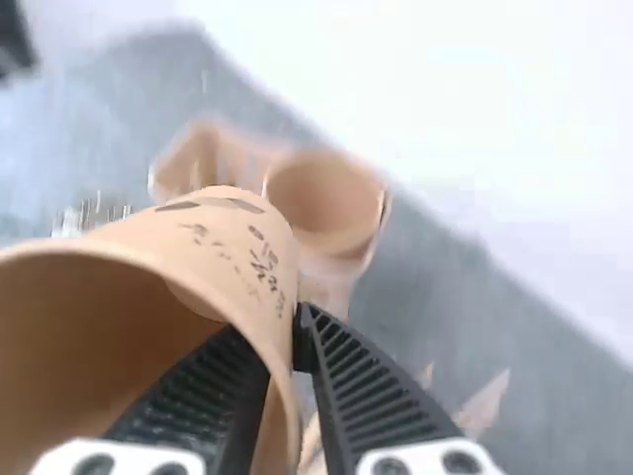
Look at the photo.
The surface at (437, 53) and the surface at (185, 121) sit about 34.4 cm from each other.
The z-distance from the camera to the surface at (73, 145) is 55.4 cm.
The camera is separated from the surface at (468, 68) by 37.4 cm.
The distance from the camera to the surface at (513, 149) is 38.6 cm.
